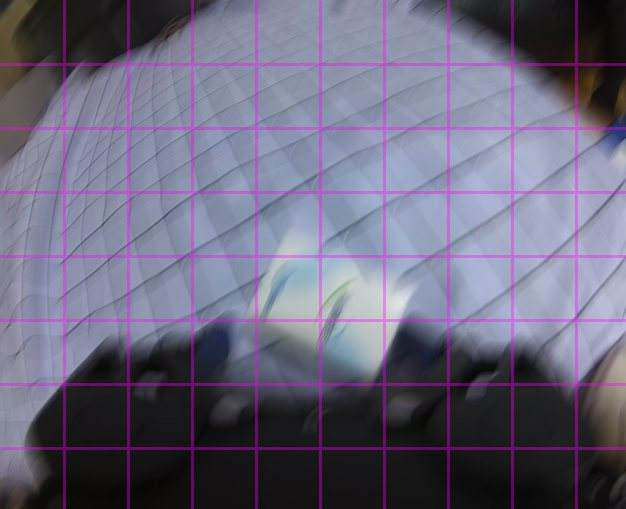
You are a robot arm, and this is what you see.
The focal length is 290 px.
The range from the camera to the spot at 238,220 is nineteen centimetres.
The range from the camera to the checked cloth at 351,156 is nineteen centimetres.
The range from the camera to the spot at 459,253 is fifteen centimetres.
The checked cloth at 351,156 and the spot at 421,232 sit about seven centimetres from each other.
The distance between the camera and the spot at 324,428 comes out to six centimetres.
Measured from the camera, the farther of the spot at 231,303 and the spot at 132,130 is the spot at 132,130.
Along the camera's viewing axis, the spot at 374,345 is twelve centimetres out.
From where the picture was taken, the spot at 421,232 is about sixteen centimetres away.
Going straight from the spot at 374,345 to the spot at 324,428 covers seven centimetres.
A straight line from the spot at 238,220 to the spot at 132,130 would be twenty-two centimetres long.
